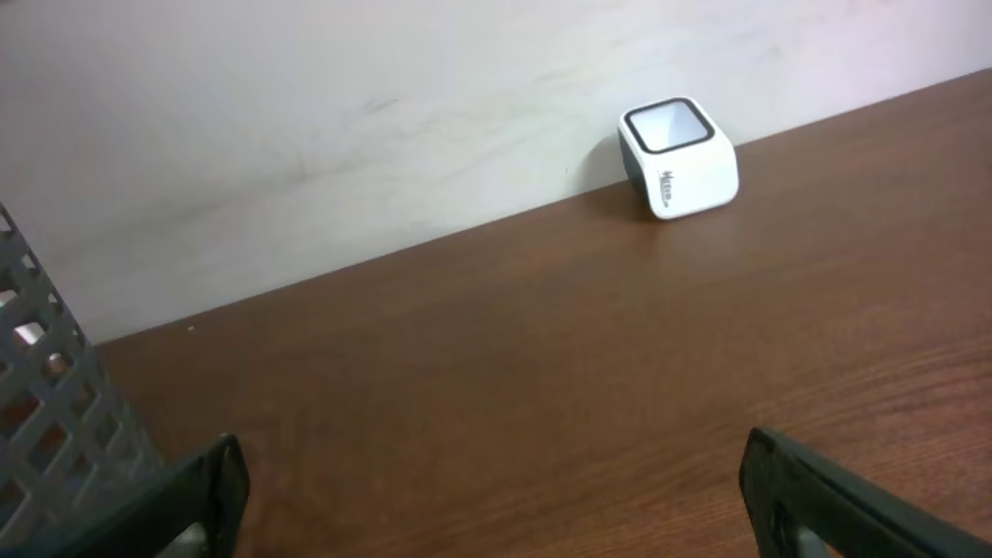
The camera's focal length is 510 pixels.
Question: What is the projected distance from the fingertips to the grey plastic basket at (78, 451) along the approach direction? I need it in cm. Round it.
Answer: Roughly 12 cm.

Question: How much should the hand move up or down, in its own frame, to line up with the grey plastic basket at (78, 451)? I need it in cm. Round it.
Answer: Go 12 cm down.

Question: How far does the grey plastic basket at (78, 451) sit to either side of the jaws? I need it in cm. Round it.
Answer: Just about 21 cm to the left.

